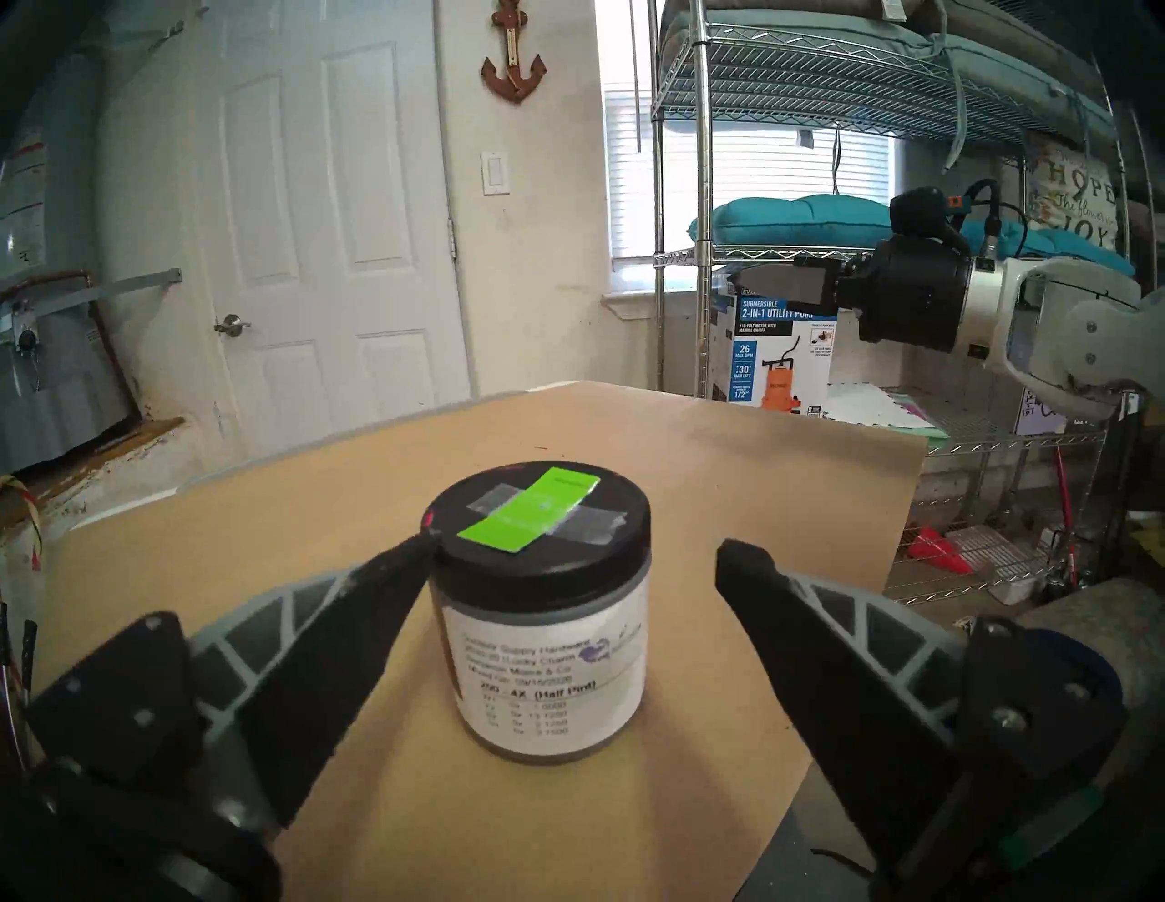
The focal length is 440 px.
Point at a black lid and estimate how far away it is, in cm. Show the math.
Pixel: (548, 548)
Edge pixels: (438, 552), (650, 519)
Size in pixels = sqrt((650 - 438)^2 + (552 - 519)^2) = 215 px
True size: about 5.9 cm
Distance = focal length * true size / size in pixels = 440 * 5.9 / 215 = 12.1 cm
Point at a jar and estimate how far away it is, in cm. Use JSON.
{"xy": [548, 668], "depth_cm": 11.7}
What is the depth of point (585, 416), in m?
0.504
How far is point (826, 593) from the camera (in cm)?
8.2
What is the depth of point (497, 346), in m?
1.263
